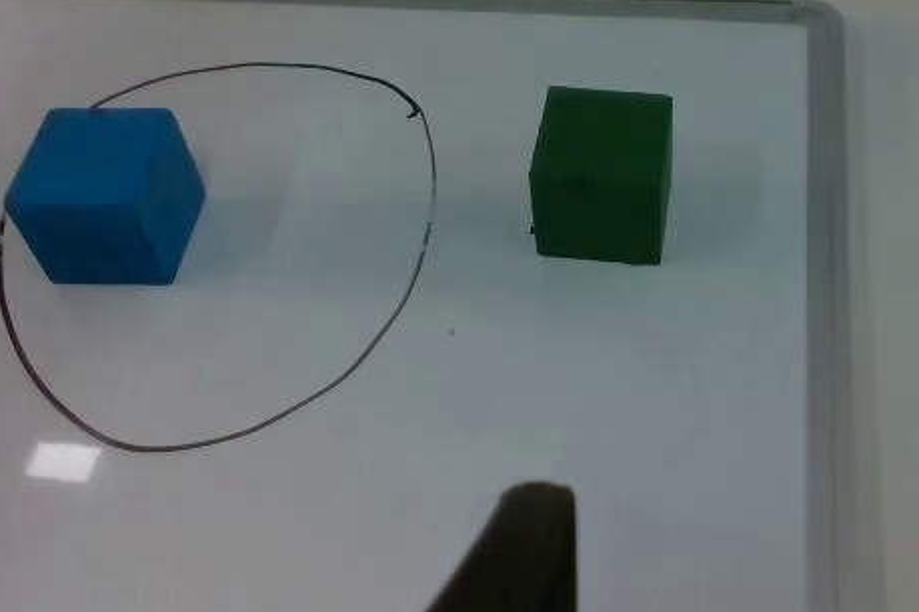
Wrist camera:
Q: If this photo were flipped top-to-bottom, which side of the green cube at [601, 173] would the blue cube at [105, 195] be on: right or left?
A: Left
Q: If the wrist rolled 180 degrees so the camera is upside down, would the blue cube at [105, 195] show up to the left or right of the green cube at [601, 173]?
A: Right
